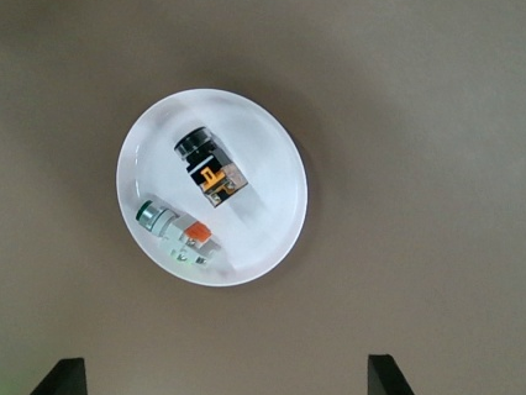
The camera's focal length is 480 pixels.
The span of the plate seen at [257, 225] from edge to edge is 0.180 m.
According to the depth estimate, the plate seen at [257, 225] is 0.441 m from the camera.
